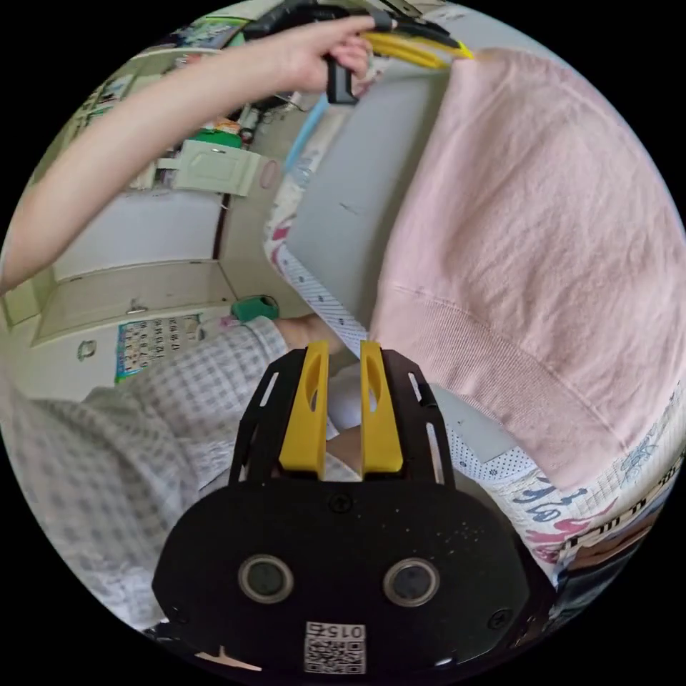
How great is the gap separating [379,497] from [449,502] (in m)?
0.020

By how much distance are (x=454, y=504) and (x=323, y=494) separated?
37mm

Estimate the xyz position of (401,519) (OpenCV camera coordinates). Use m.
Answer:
(0.014, 0.044, 0.040)

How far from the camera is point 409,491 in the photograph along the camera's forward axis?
4.6 cm

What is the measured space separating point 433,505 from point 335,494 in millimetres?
27

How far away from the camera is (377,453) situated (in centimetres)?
6.3

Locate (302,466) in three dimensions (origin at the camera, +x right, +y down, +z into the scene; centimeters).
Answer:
(-1.5, 3.9, 6.0)

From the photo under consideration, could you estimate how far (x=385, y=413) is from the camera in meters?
0.077

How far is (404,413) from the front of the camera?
0.249ft

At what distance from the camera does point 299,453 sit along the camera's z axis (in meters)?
0.063

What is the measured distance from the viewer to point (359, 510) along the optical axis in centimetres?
4.3

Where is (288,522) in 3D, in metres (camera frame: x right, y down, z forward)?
(-0.015, 0.044, 0.039)

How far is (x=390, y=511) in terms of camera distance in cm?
4.2

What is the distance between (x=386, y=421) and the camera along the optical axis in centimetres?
7.4

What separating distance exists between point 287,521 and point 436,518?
0.039 metres

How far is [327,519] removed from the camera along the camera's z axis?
4.1cm
